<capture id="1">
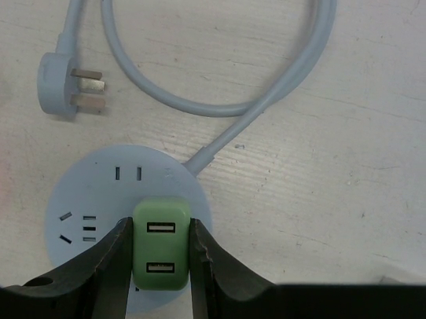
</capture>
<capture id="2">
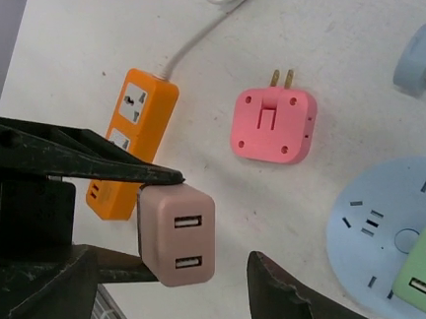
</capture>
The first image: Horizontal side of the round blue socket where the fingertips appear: right
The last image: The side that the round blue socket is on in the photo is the right.
